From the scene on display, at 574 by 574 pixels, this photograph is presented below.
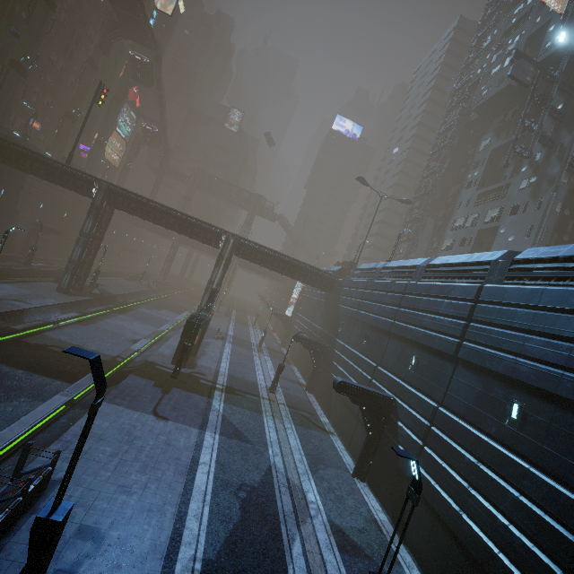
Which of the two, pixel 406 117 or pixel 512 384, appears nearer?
pixel 512 384

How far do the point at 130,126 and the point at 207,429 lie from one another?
81857mm

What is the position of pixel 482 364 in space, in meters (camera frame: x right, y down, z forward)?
(8.06, 3.20, 11.85)

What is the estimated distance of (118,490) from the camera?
9.69m

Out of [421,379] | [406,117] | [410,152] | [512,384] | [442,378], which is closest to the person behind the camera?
[512,384]

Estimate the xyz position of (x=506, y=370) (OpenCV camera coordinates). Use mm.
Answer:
(8255, 3157, 10805)

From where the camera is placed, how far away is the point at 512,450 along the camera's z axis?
10.0 metres

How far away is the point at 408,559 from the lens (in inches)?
457

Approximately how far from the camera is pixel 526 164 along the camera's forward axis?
3189cm

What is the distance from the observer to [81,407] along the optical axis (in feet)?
47.8

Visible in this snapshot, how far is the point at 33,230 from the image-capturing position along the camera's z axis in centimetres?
3906

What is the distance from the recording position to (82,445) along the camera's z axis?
5910 millimetres

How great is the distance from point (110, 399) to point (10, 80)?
1675 inches

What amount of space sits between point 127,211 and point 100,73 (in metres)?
47.1

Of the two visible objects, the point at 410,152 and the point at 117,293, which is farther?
the point at 410,152

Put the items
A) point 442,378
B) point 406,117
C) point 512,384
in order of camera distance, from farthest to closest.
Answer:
point 406,117, point 442,378, point 512,384

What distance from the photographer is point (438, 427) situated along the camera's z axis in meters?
12.8

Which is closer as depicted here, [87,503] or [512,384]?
[87,503]

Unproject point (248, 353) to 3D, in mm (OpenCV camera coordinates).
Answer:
(-4487, 7865, 33781)

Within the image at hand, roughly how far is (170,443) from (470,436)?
1261 cm

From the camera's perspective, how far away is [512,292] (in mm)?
11750

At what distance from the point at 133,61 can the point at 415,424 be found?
66.4 meters

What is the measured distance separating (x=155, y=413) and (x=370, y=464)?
11.9 m
